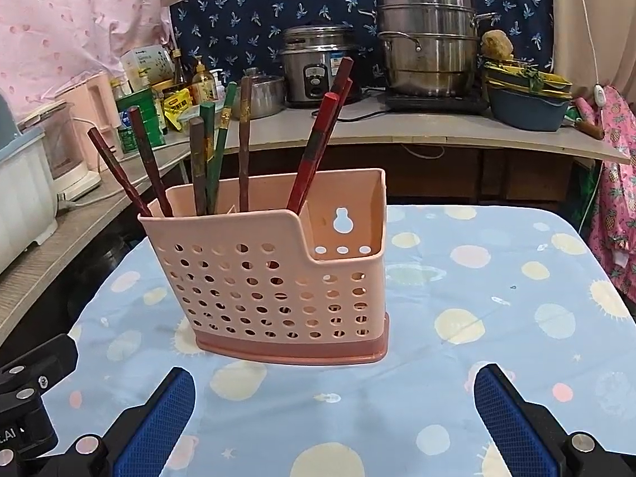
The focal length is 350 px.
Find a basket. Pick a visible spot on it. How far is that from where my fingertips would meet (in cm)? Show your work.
Where the fingertips would meet: pixel (337, 370), depth: about 12.9 cm
Basket: pixel (269, 284), depth: about 24.5 cm
Forward = object depth - fingertip depth = 24.5 - 12.9 = 11.6 cm
Right of the fingertips: about -4.8 cm
Down from the fingertips: about -3.0 cm
Total distance = sqrt(forward^2 + right^2 + down^2) = sqrt(11.6^2 + (-4.8)^2 + (-3.0)^2) = 12.9 cm
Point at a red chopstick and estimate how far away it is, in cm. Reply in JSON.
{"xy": [120, 177], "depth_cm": 22.1}
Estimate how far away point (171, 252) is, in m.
0.247
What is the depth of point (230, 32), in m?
1.040
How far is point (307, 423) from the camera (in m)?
0.245
